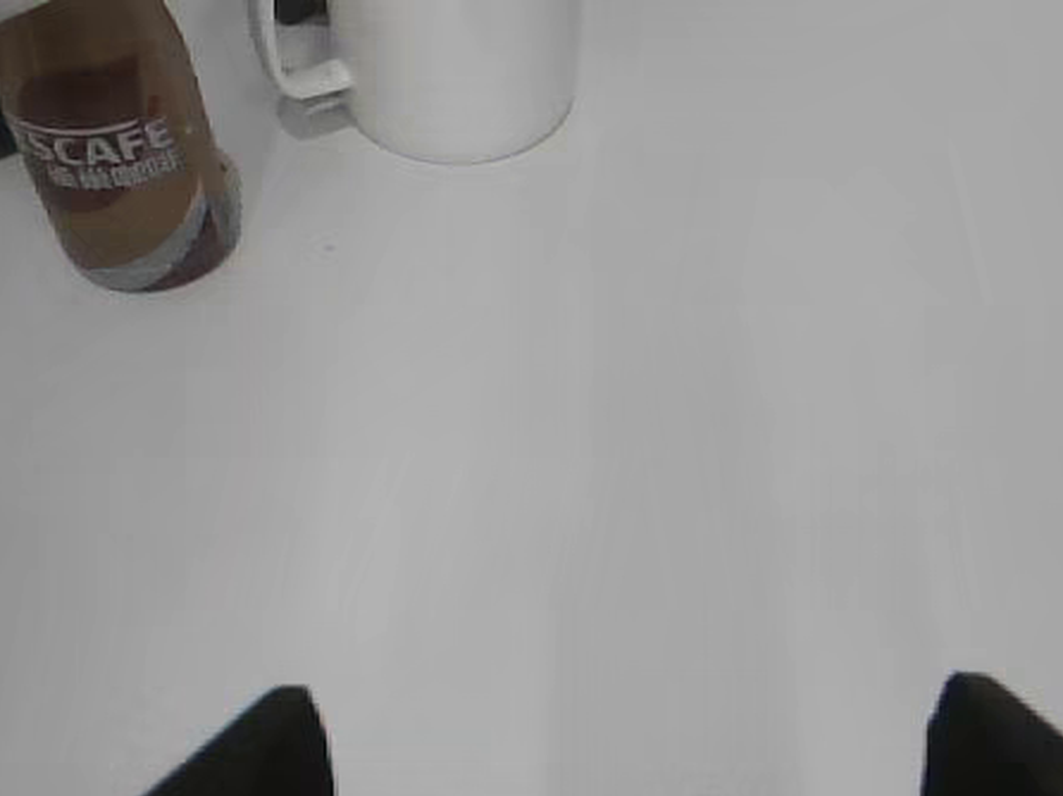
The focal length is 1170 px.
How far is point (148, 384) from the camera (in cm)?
37.8
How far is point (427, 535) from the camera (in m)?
0.350
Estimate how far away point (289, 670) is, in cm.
31.9
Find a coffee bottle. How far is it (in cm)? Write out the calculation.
Pixel: (96, 84)
Endpoints: (28, 162), (202, 97)
Size in pixels = sqrt((202 - 28)**2 + (162 - 97)**2) = 186 px
Actual size ~ 5.5 cm
Depth = focal length * actual size / size in pixels = 1170 * 5.5 / 186 = 34.6 cm
